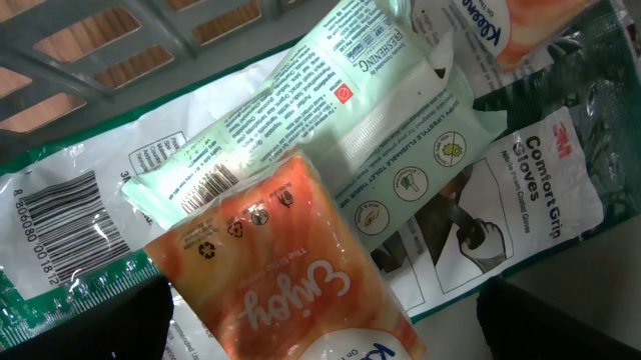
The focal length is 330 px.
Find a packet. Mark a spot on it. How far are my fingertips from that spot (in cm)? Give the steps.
Where the fingertips would meet: at (319, 295), depth ≈ 9.5 cm
Packet: at (263, 261), depth ≈ 8.6 cm
Forward = object depth − fingertip depth = 8.6 − 9.5 = -0.9 cm
Right of the fingertips ≈ -1.5 cm
Down from the fingertips ≈ -1.2 cm
Total distance = √(forward² + right² + down²) = √((-0.9)² + (-1.5)² + (-1.2)²) = 2.1 cm
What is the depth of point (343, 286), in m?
0.088
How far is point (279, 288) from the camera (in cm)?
8.7
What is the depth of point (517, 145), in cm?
14.1
